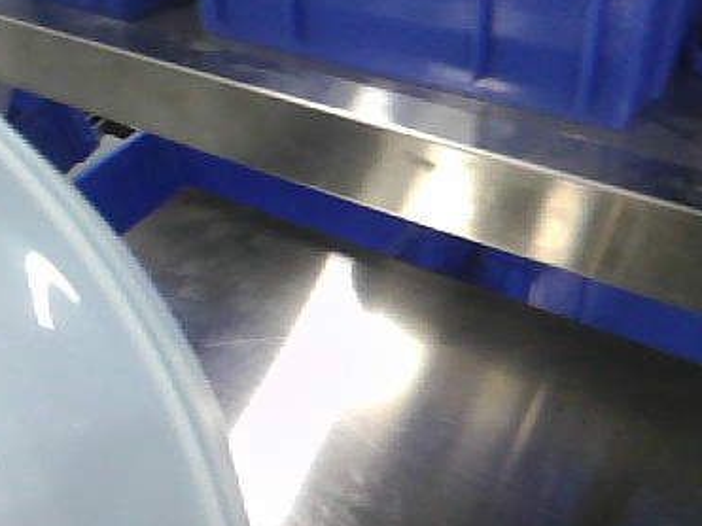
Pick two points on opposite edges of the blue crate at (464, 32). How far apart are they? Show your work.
Real span ≈ 28.0 cm
Edge pixels: (214, 32), (685, 32)
Span in the image = 685 − 214 = 471 px
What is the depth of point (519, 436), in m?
0.495
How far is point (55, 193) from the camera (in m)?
0.111
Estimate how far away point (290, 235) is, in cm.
63.8
